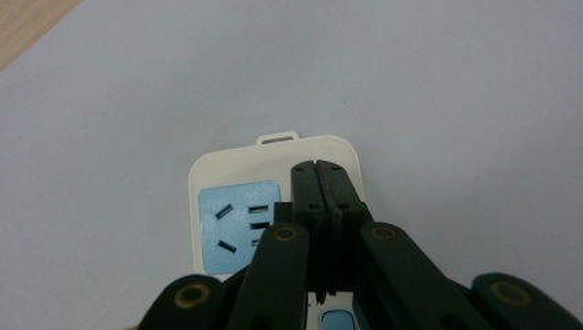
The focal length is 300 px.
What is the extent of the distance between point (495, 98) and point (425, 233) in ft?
0.23

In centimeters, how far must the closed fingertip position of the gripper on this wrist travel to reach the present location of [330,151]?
1.4

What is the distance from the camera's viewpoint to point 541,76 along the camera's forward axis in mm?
131

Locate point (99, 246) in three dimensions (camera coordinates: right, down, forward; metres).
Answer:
(-0.104, 0.044, 0.161)

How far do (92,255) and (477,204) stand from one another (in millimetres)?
195

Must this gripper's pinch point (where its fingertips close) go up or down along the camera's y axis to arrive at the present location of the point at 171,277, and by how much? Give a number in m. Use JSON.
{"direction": "down", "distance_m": 0.050}

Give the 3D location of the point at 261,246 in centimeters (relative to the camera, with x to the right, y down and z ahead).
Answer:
(-0.7, 1.8, 6.6)

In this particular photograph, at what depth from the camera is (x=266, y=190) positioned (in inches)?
4.62

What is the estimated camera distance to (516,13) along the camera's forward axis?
13.6 cm

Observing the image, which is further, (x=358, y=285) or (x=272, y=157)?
(x=272, y=157)

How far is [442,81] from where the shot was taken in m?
0.14

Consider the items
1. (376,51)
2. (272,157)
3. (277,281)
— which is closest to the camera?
(277,281)

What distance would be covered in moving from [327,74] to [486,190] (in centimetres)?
9.0

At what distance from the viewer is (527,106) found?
0.430 feet

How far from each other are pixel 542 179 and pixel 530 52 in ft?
0.19

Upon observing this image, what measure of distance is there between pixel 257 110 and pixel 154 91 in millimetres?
62

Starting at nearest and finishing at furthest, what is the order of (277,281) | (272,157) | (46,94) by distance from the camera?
(277,281), (272,157), (46,94)

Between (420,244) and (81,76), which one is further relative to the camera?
(81,76)

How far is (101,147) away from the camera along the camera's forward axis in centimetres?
16.9

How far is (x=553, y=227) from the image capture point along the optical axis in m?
0.12

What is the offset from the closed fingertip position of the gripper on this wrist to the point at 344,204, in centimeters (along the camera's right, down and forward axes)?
(0.4, 0.3, -3.6)

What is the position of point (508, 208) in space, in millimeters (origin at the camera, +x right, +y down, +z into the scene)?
(93, 19, 128)

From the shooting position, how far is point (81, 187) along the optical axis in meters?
0.17

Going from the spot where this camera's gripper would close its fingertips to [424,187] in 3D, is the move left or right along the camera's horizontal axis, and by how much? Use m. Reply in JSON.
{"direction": "right", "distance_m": 0.050}

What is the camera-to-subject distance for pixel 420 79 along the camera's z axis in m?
0.14

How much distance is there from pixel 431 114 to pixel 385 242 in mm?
93
